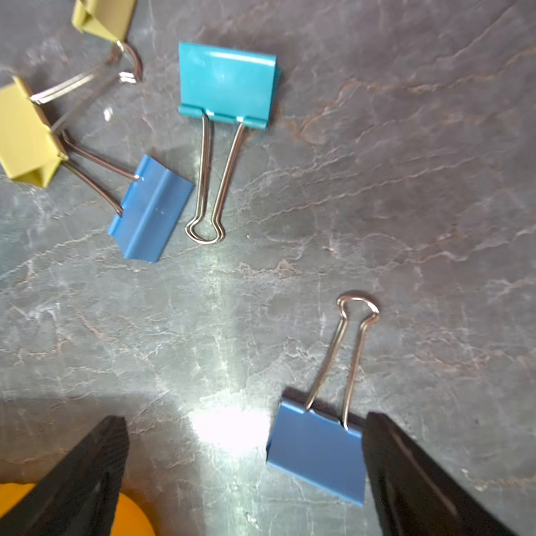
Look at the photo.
Q1. If the blue binder clip at (313, 445) were picked up and set down at the yellow clip at (101, 16), which way would it have moved across the image: left or right?
Options: right | left
A1. left

Q2. If the gripper were moved 2cm forward, would its fingertips pass beyond the blue binder clip at (313, 445)?
Options: No | Yes
A2. No

Q3. which way does the yellow clip at (101, 16) move in the image to get to the blue binder clip at (313, 445), up or down?
Options: down | up
A3. down

